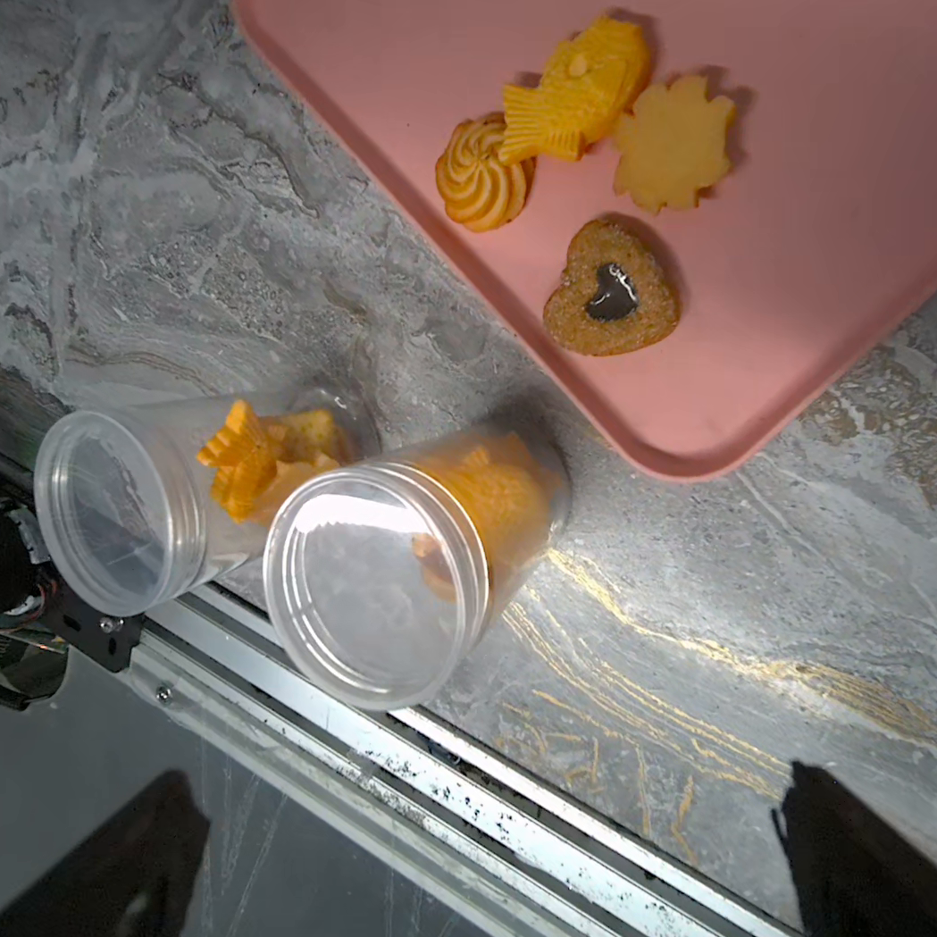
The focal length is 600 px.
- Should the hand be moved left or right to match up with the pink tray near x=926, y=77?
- Right.
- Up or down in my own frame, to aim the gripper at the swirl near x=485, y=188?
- Up.
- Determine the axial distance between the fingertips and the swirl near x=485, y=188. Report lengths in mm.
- 203 mm.
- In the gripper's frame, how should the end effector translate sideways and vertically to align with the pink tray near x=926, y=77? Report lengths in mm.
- 141 mm right, 107 mm up.
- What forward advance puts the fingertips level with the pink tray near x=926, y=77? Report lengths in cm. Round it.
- 17 cm.
